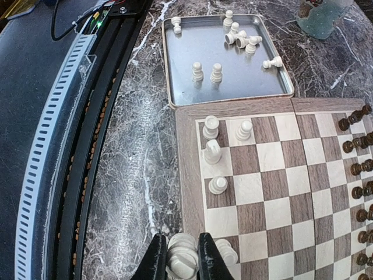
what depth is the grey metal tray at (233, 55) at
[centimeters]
Roughly 26.9 centimeters.
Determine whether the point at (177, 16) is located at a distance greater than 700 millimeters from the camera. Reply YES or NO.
NO.
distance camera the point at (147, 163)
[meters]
Estimated at 0.233 meters.
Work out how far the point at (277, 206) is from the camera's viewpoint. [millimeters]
Its depth is about 183 millimeters.
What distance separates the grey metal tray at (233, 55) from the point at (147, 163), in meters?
Estimated: 0.194 meters.
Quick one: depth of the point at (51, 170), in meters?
Approximately 0.233 meters.
